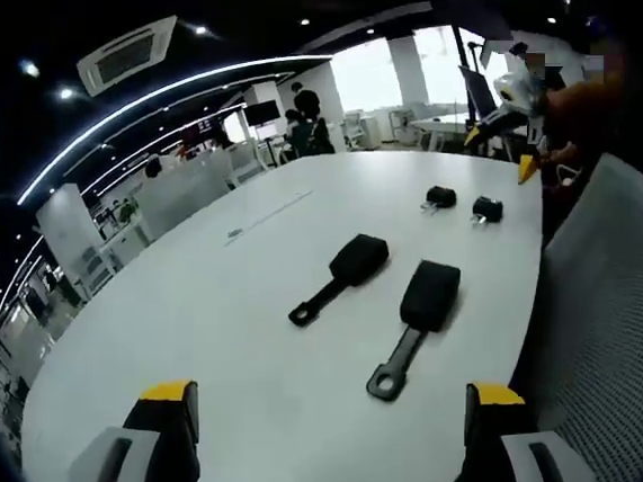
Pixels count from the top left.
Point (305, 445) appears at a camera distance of 13.8 centimeters.
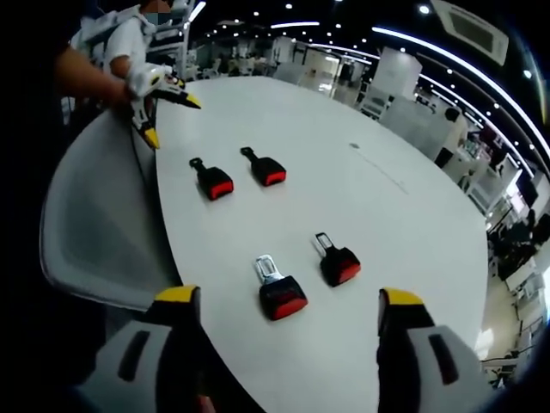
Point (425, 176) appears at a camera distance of 57.1 centimeters.
